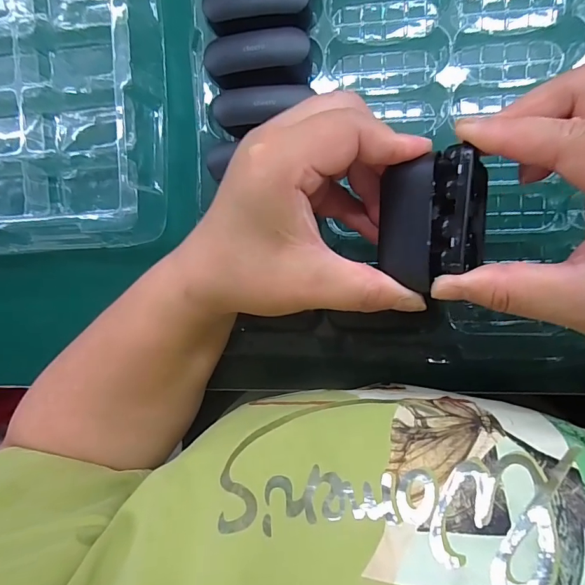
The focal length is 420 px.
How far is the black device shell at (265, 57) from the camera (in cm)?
26.7
